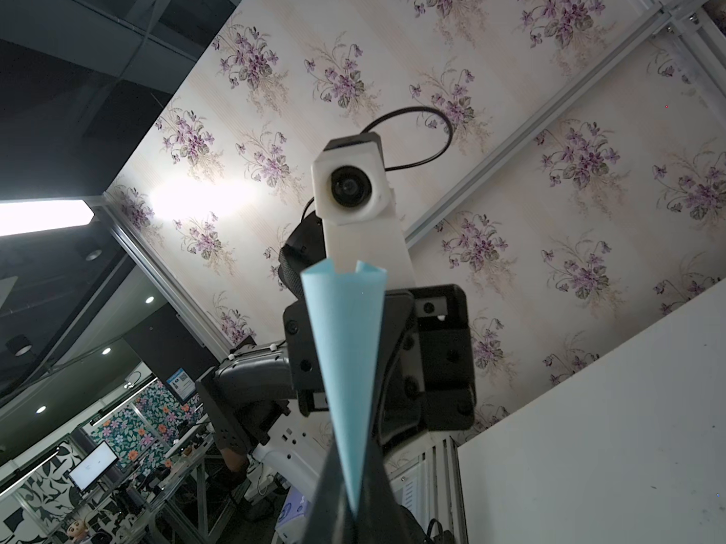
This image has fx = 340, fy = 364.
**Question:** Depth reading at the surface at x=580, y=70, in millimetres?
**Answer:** ~602mm.

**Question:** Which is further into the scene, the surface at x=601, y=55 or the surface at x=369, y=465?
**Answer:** The surface at x=601, y=55.

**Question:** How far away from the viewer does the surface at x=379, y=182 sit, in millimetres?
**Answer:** ~182mm.

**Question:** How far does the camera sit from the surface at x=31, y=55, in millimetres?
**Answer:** ~1872mm.

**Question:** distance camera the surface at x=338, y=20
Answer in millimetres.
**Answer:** ~640mm.

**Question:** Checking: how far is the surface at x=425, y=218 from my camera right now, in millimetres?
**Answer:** ~682mm.

